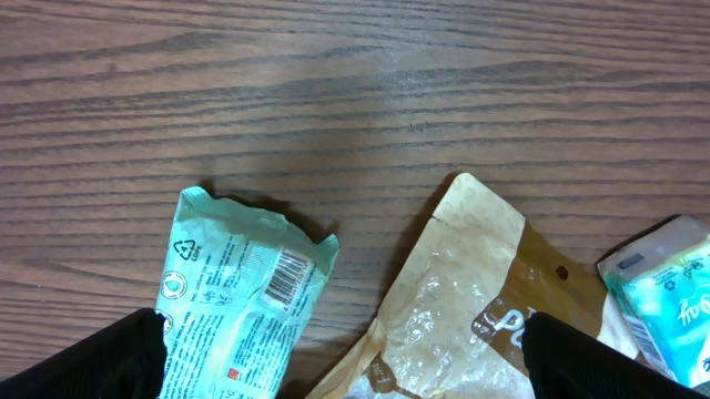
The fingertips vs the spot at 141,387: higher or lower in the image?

Higher.

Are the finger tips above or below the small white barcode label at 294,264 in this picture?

Below.

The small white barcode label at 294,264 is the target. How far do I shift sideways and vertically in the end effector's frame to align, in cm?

2.7 to the left, 2.7 down

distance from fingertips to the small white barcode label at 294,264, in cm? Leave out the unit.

7.8

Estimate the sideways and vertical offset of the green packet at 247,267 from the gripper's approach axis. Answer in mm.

48 to the left, 27 down

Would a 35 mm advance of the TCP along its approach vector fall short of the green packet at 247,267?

Yep.

